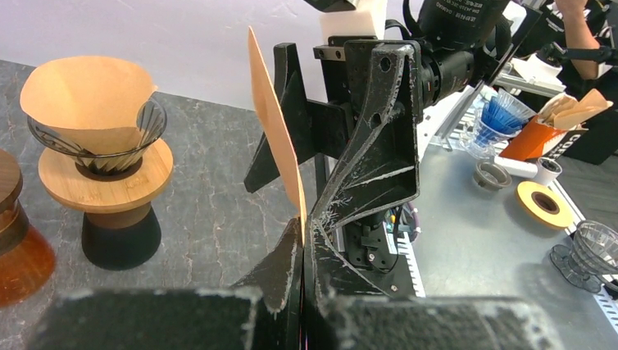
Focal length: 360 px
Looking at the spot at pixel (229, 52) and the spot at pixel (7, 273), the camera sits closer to the spot at pixel (7, 273).
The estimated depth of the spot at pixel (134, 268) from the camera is 16.9 inches.
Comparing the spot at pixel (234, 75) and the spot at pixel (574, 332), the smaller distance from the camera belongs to the spot at pixel (574, 332).
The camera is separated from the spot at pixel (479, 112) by 32.2 inches.
